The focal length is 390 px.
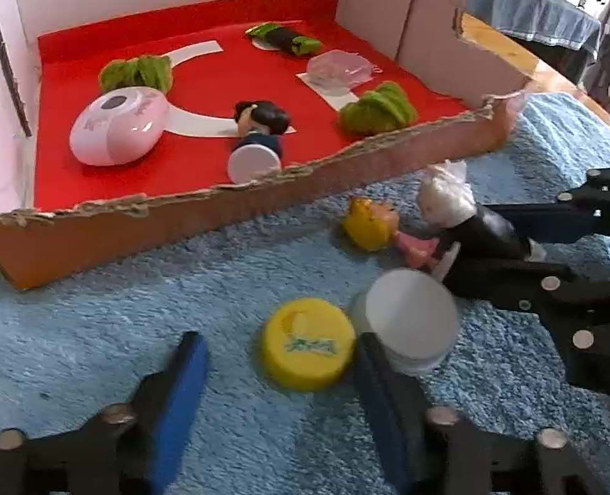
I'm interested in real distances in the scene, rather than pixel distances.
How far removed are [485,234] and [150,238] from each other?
0.415 feet

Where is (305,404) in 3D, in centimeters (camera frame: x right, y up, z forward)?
(0.1, -5.2, 12.0)

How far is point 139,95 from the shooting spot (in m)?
0.166

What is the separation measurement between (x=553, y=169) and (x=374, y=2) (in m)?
0.201

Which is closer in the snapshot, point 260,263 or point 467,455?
point 467,455

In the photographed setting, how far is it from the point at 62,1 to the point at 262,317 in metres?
0.261

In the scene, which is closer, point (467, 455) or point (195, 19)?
point (467, 455)

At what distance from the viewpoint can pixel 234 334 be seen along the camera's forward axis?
13.2 centimetres

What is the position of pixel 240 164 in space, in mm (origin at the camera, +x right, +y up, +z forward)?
(-26, 33, 151)

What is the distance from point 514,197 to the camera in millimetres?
200

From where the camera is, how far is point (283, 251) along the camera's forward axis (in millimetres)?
157

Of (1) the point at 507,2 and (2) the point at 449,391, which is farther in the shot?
(1) the point at 507,2

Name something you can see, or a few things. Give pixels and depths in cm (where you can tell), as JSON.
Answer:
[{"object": "white round lid", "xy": [411, 321], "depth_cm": 13.4}, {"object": "dark-haired doll", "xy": [257, 136], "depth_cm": 16.0}, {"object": "blue towel", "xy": [28, 374], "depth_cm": 10.7}, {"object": "yellow cap", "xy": [309, 343], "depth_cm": 12.3}, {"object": "clear container", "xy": [339, 70]}, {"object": "orange cardboard box", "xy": [129, 243], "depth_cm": 13.1}]

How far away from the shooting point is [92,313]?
0.127m

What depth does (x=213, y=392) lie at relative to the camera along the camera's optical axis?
0.388ft

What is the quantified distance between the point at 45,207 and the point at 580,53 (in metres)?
1.734

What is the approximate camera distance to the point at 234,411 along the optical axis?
115 millimetres

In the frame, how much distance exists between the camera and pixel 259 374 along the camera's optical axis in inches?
4.89
